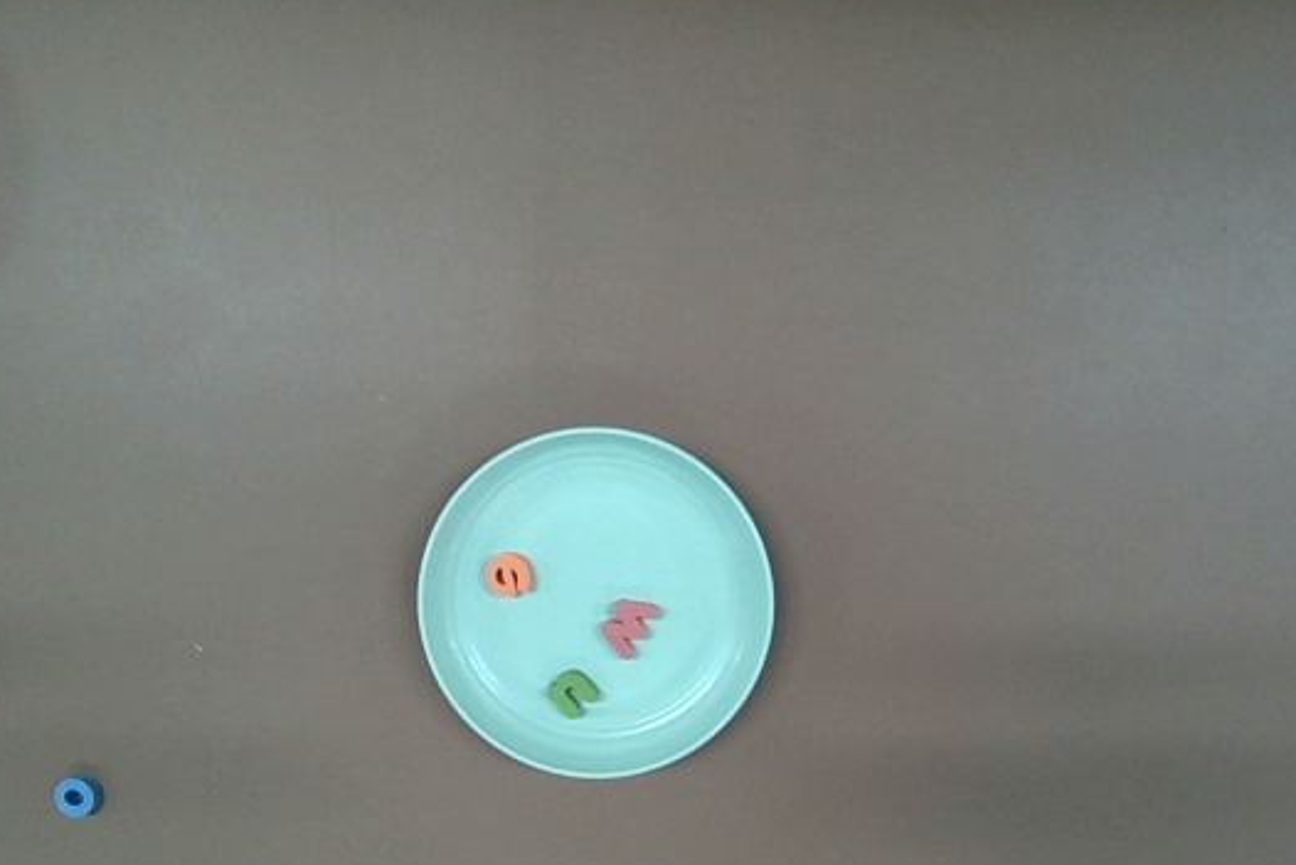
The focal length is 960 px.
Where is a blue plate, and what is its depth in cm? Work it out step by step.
Position in the image: (617, 513)
Opposite edges: (420, 603), (772, 603)
Apparent size = 772 - 420 = 352 px
True size ≈ 19.7 cm
Distance from the camera = focal length × true size / apparent size = 960 × 19.7 / 352 = 53.7 cm
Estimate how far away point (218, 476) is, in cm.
55.4
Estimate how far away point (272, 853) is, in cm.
58.9
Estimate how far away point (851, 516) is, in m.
0.542
